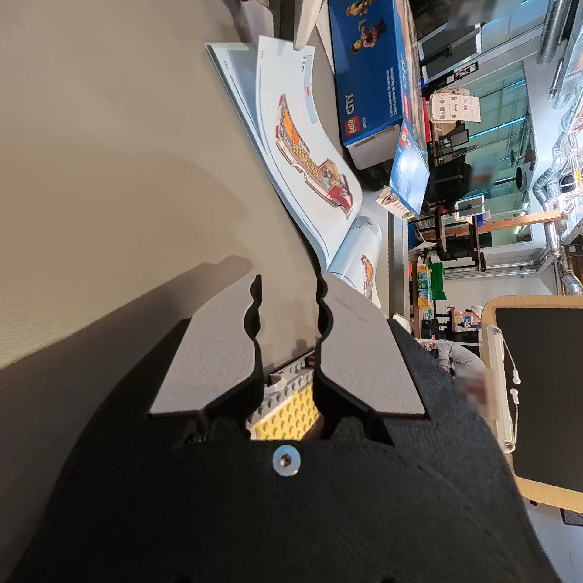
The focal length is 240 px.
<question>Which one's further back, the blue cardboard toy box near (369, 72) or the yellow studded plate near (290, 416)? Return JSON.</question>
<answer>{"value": "blue cardboard toy box"}</answer>
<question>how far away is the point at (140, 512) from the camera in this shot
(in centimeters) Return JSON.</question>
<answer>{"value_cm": 4.3}</answer>
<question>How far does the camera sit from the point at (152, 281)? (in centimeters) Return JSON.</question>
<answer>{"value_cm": 12.1}</answer>
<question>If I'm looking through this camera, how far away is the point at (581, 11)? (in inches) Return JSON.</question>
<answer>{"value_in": 152.4}</answer>
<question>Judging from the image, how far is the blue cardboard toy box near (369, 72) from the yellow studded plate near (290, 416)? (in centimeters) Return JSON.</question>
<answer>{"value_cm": 38.4}</answer>
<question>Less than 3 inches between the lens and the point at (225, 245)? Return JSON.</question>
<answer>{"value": false}</answer>
